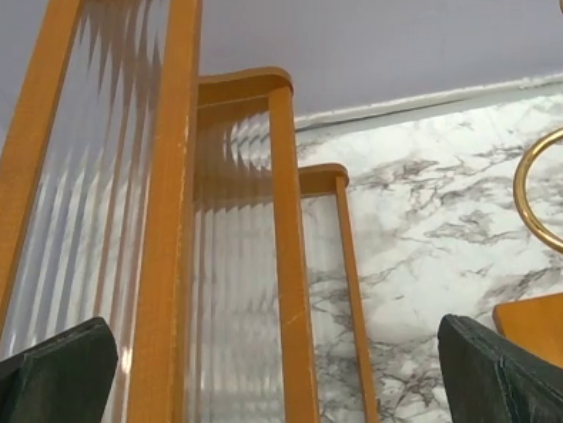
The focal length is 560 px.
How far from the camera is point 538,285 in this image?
51.9 centimetres

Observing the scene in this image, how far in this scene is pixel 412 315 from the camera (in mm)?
522

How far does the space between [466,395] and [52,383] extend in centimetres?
9.0

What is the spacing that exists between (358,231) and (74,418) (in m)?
0.487

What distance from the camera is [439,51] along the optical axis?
2.155ft

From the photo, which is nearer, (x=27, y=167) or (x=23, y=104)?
(x=27, y=167)

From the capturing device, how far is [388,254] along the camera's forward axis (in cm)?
56.8

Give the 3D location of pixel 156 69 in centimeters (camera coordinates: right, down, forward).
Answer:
(-7.5, -8.4, 34.4)

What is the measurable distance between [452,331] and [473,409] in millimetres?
23

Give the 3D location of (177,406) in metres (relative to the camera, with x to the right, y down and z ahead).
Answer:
(-0.039, 0.074, 0.207)

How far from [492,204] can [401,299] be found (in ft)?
0.493

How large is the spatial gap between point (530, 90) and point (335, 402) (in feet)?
1.473

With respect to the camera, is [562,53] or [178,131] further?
[562,53]

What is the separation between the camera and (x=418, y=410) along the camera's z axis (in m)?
0.467

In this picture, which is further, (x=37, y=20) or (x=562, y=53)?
(x=562, y=53)

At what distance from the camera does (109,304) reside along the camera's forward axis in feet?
0.861

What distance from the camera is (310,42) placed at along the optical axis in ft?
2.067

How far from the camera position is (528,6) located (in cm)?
62.2

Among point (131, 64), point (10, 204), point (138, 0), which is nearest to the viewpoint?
point (10, 204)

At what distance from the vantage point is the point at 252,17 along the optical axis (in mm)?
602

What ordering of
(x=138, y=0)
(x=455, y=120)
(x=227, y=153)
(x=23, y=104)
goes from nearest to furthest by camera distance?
1. (x=23, y=104)
2. (x=138, y=0)
3. (x=227, y=153)
4. (x=455, y=120)

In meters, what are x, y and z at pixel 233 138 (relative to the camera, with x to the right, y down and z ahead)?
(-0.042, -0.063, 0.501)

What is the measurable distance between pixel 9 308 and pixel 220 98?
0.304m
